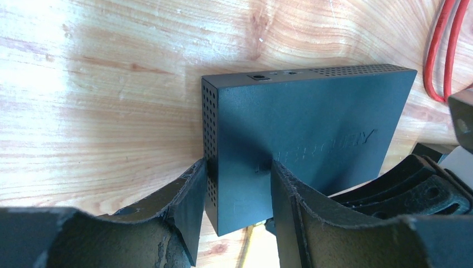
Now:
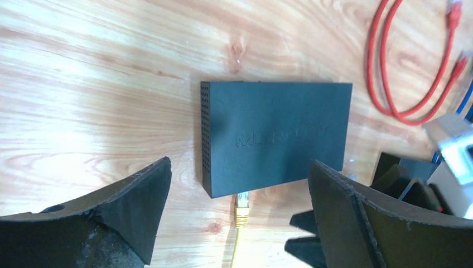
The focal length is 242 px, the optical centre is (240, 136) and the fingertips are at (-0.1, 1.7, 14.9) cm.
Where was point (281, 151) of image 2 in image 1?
[313, 168]
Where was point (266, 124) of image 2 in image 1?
[297, 139]
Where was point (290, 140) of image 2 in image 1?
[325, 153]
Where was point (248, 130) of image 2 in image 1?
[272, 149]
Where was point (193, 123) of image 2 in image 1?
[190, 137]
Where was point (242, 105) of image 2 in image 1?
[267, 117]
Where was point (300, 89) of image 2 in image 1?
[347, 85]
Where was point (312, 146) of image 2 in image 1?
[351, 155]
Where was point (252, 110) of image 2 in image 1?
[280, 123]
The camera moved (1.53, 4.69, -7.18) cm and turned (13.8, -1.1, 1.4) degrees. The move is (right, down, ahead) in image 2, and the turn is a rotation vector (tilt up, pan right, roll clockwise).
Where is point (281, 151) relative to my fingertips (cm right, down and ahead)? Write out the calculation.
Match in image 1: (313, 168)
Lens distortion: small
With the camera's turn undone = (313, 168) rotated by (-13.8, 1.1, -1.4) degrees = (325, 229)
Parallax in y = 229 - 151 = 78 px
Pixels from centre = 229 - 136 = 93 px
Depth = (focal length * move down - pixels from centre * move ahead) / parallax = (242 * 4.69 - 93 * (-7.18)) / 78 = (1134.98 - (-667.74)) / 78 = 1802.72 / 78 = 23.1 cm
Right of the camera = (x - centre x) * depth / focal length = (281 - 240) * 23.1 / 242 = 3.9 cm
Down from the camera = (y - centre y) * depth / focal length = (151 - 136) * 23.1 / 242 = 1.4 cm
Offset = (right, down, depth) - fingertips = (3.9, 1.4, 23.1) - (-0.1, 1.7, 14.9) = (4.0, -0.3, 8.2) cm
Would the fingertips close on that exact spot? no
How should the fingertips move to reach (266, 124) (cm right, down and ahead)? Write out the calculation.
Match in image 1: (297, 139)
Lens distortion: small
With the camera's turn undone = (297, 139) rotated by (-13.8, 1.1, -1.4) degrees = (305, 197)
Parallax in y = 197 - 124 = 73 px
Pixels from centre = 197 - 136 = 61 px
Depth = (focal length * move down - pixels from centre * move ahead) / parallax = (242 * 4.69 - 61 * (-7.18)) / 73 = (1134.98 - (-437.98)) / 73 = 1572.96 / 73 = 21.5 cm
Right of the camera = (x - centre x) * depth / focal length = (266 - 240) * 21.5 / 242 = 2.3 cm
Down from the camera = (y - centre y) * depth / focal length = (124 - 136) * 21.5 / 242 = -1.1 cm
Offset = (right, down, depth) - fingertips = (2.3, -1.1, 21.5) - (-0.1, 1.7, 14.9) = (2.4, -2.8, 6.6) cm
Would the fingertips close on that exact spot? no
